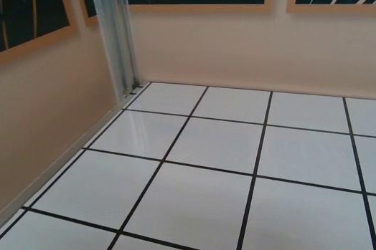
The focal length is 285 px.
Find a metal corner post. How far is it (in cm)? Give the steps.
Pixel: (119, 41)
Edge pixels: (104, 46), (132, 39)
Size in the image = √((132 − 104)² + (46 − 39)²) = 29 px
Real size ≈ 5.2 cm
Distance = focal length × real size / size in the image = 285 × 5.2 / 29 = 51.1 cm
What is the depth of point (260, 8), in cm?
40.6
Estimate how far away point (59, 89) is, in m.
0.384
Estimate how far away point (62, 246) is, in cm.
23.2
